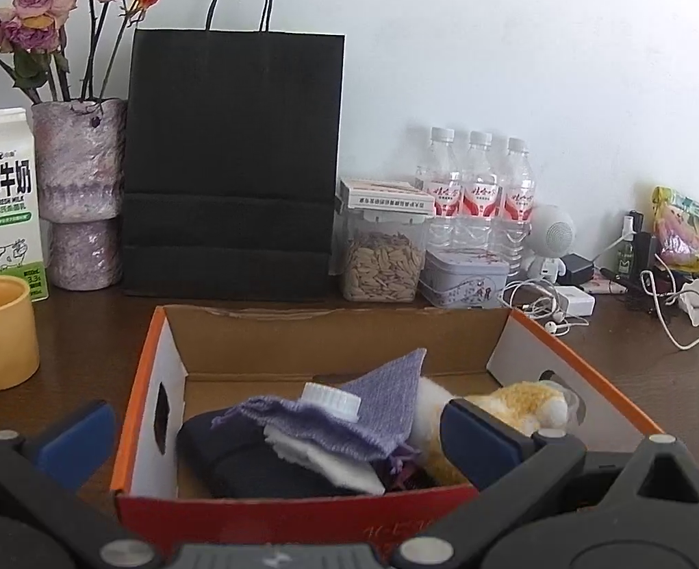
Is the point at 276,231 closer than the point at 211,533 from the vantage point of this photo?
No

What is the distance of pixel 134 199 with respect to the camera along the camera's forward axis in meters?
0.565

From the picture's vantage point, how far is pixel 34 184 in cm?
49.7

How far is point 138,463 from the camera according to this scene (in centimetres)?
23.5

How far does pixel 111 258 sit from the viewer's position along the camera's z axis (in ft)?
1.974

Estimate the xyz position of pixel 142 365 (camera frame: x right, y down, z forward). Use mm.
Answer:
(-131, 53, 305)

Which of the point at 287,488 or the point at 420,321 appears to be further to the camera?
the point at 420,321

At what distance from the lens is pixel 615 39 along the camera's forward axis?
725 millimetres

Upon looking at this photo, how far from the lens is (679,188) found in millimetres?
845

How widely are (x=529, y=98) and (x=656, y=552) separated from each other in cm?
78.7

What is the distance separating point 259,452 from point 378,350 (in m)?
0.193

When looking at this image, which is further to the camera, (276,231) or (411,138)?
(411,138)

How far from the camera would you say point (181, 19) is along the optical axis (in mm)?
597

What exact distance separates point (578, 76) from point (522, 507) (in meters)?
0.837

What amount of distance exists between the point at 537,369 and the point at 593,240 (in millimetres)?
512

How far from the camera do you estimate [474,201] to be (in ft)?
2.341

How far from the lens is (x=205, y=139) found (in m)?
0.562

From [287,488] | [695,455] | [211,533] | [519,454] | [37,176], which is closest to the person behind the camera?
[519,454]

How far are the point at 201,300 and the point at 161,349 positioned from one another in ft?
0.866

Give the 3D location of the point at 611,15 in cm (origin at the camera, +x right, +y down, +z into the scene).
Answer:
(46.7, -45.0, 70.9)

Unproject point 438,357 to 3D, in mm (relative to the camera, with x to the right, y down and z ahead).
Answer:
(85, 69, 479)

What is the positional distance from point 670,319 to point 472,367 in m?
0.454

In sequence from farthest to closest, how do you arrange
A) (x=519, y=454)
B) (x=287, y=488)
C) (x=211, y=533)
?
(x=287, y=488) → (x=211, y=533) → (x=519, y=454)
